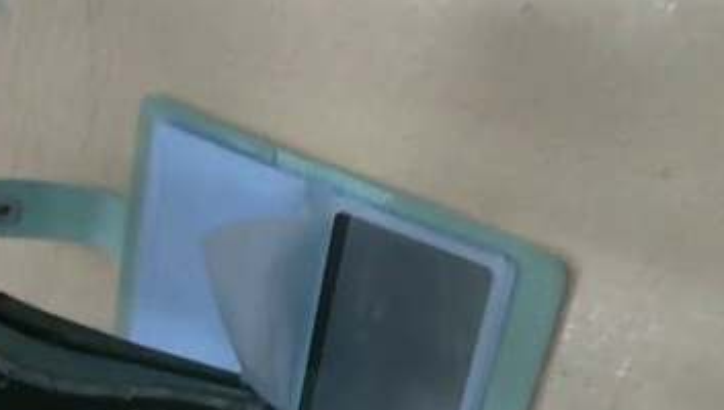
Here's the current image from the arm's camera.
The distance from the camera to the spot at pixel (101, 244) is 34.1cm.
The distance from the camera to the spot at pixel (275, 89) is 28.7cm.
The distance from the camera to the spot at pixel (384, 232) is 26.9cm.
The distance from the camera to the spot at pixel (204, 388) is 23.7cm.
The distance from the camera to the spot at pixel (524, 74) is 23.9cm.
The distance from the camera to the spot at pixel (29, 50) is 34.7cm.
Straight-line distance, the spot at pixel (204, 388) to the spot at pixel (468, 226): 8.4cm.
